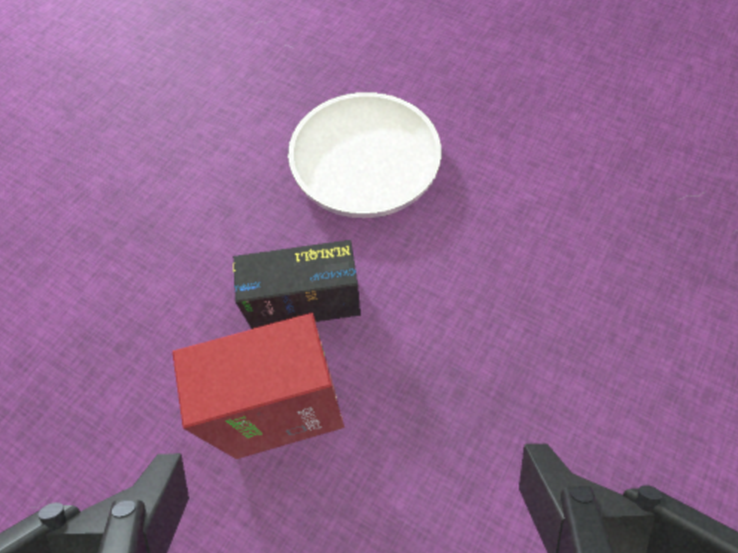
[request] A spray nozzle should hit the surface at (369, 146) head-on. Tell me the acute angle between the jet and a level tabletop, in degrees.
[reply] 90
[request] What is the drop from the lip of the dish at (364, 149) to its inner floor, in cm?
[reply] 1
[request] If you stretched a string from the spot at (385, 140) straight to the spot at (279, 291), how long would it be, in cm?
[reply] 13
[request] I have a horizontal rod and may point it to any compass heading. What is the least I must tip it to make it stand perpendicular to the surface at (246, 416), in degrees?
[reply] 1
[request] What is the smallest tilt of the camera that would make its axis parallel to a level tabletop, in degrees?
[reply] 62
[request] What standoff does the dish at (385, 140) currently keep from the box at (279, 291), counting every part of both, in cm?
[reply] 3
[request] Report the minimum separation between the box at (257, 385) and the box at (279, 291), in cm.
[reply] 3
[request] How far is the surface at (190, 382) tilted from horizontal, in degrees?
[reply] 0
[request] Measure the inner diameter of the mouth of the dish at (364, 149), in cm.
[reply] 8
